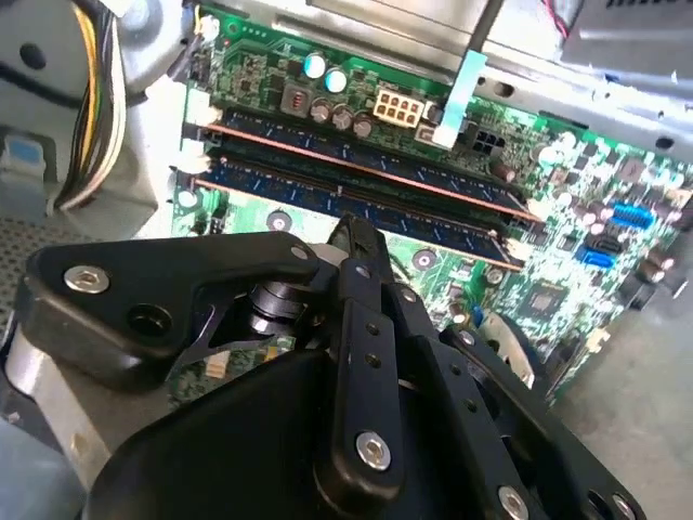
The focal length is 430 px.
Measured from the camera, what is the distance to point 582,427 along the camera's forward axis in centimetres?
24.9

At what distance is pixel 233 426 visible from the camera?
63 mm

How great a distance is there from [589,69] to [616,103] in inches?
1.57

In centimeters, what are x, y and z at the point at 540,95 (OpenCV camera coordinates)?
(8.8, -7.4, 19.2)

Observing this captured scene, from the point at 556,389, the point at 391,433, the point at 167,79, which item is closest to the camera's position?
the point at 391,433

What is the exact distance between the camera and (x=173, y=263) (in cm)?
8.2

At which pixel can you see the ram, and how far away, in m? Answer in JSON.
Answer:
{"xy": [358, 200], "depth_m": 0.186}

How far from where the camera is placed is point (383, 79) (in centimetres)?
17.6

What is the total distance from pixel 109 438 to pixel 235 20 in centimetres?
15.8

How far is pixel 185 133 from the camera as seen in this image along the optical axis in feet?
0.548

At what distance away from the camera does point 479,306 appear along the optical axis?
0.219 m

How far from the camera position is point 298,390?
0.249 ft

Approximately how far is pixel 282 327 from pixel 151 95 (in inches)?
5.05

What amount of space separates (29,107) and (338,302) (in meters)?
0.180

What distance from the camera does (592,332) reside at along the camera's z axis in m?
0.243

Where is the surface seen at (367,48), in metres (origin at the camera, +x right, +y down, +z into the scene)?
(0.009, -0.089, 0.179)

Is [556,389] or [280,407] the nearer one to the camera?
[280,407]

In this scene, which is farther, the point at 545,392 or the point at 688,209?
the point at 688,209
